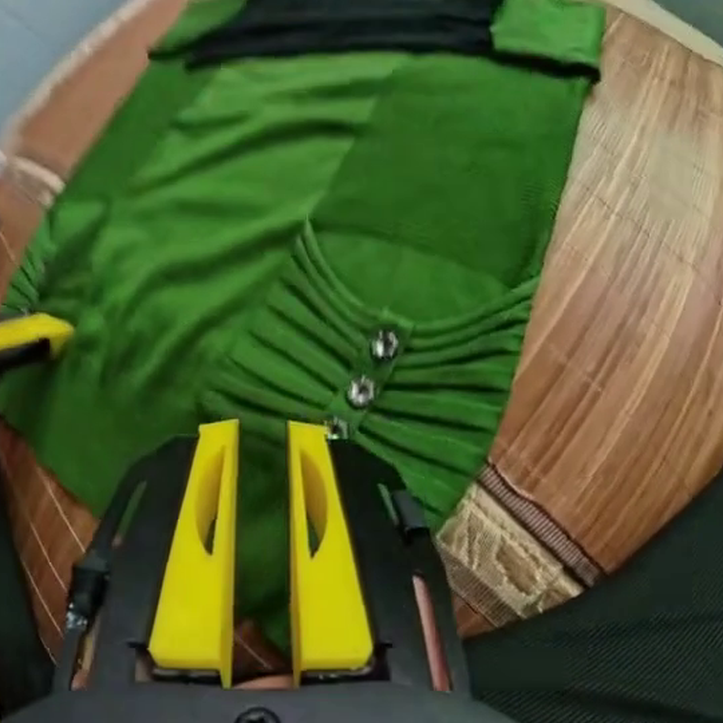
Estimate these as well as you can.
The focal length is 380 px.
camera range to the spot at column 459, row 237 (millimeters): 246
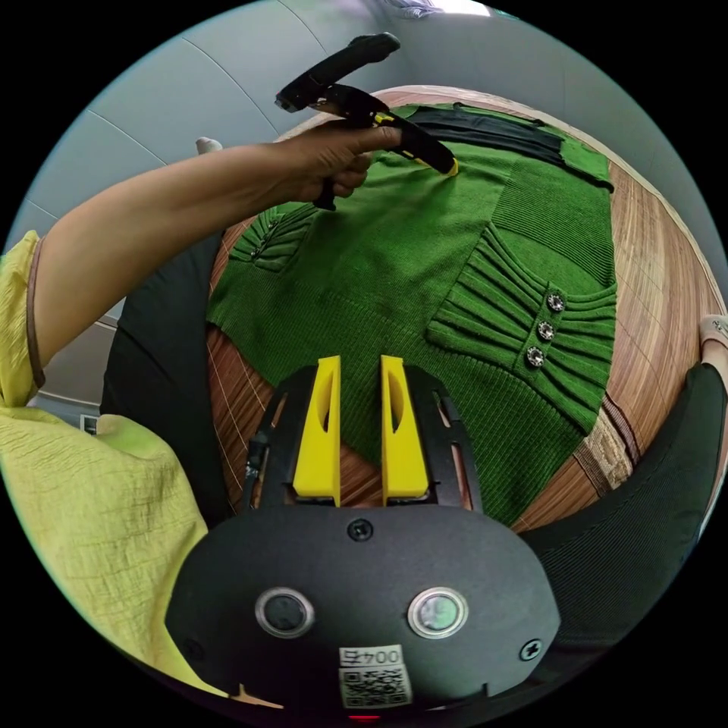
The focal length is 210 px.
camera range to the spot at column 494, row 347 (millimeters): 150
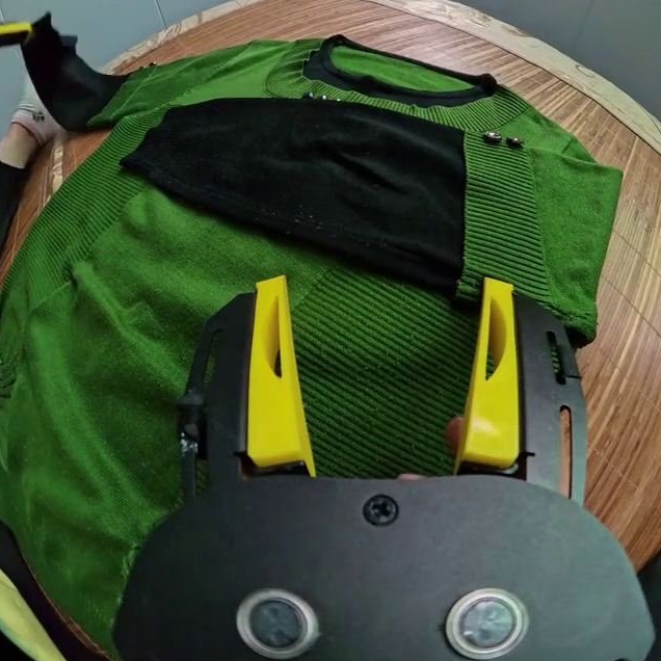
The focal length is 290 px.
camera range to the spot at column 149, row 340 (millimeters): 196
